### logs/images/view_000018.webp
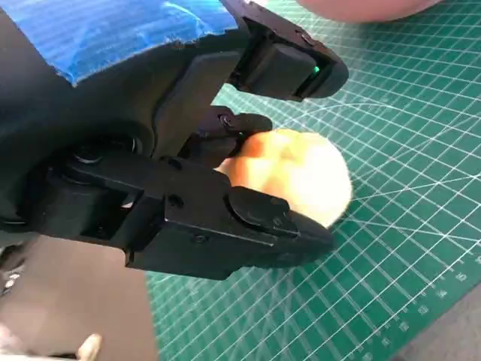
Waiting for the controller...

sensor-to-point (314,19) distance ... 30.6 cm
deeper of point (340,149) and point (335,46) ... point (335,46)
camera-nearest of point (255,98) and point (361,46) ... point (361,46)
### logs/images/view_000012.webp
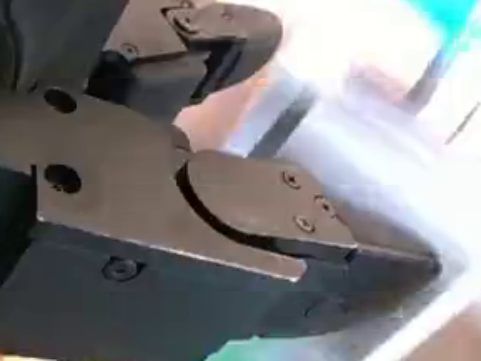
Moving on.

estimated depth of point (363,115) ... 96.5 cm
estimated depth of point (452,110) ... 102.5 cm
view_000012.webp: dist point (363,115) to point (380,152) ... 6.3 cm
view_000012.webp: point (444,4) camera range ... 102.2 cm
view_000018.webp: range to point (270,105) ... 26.5 cm
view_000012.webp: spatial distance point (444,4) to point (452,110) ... 16.6 cm
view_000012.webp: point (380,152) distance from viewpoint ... 98.6 cm
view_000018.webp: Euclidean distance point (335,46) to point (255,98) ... 8.4 cm
